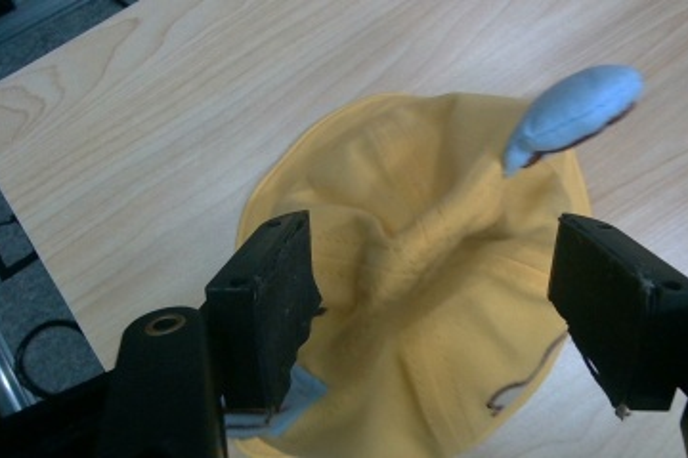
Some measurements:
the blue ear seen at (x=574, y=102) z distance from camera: 9.7 centimeters
